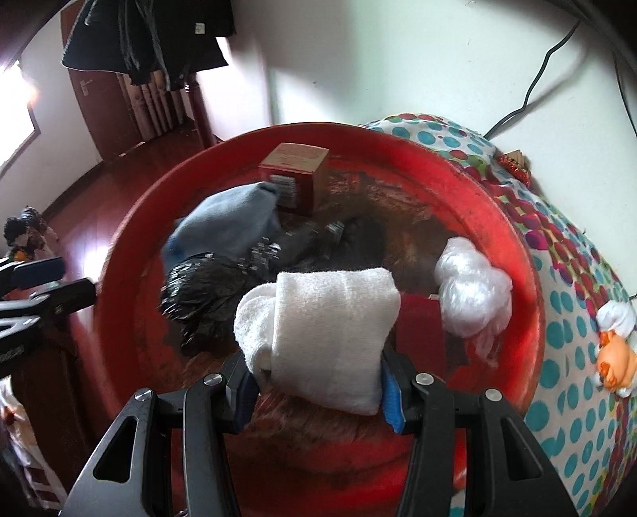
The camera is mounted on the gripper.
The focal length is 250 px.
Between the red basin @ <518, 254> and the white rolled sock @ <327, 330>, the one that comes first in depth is the white rolled sock.
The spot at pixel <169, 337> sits 142 millimetres from the camera.
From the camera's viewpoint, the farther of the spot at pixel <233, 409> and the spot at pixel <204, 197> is the spot at pixel <204, 197>.
